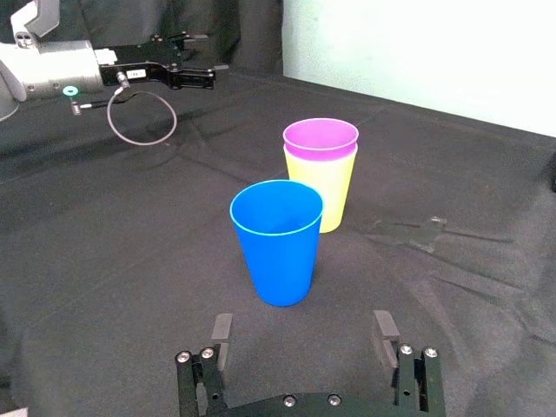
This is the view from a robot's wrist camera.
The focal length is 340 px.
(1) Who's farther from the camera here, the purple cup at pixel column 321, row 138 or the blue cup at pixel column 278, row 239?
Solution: The purple cup
